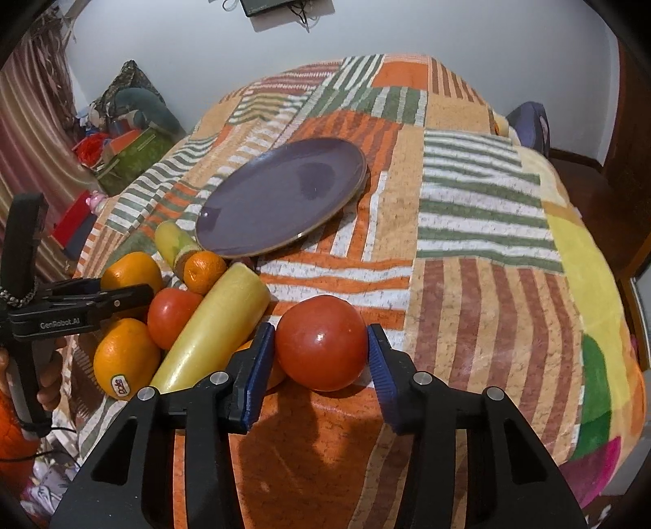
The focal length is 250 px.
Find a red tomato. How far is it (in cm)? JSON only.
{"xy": [321, 342], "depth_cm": 10.0}
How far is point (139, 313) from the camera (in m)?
0.174
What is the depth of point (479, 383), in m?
0.109
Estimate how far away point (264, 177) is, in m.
0.284
